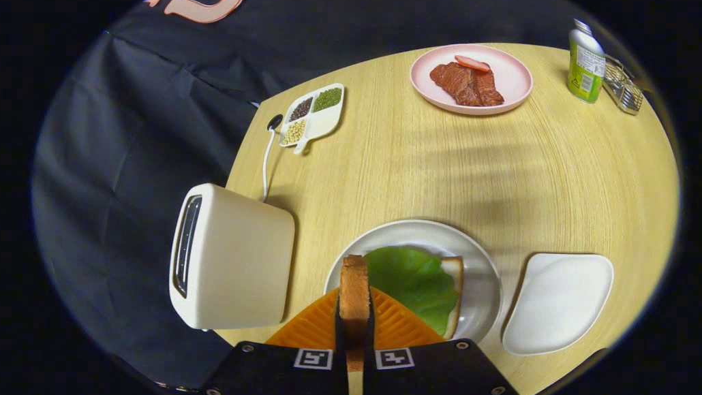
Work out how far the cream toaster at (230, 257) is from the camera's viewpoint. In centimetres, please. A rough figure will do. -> Approximately 24 cm.
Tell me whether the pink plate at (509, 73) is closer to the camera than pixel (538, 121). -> nope
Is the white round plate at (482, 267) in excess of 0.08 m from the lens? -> yep
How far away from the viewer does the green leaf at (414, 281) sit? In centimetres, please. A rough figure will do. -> 20 cm or so.
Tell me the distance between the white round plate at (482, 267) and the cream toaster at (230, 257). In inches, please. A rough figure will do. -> About 11 in, straight-line.
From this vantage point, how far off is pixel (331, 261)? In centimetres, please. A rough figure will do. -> Maybe 30 cm.
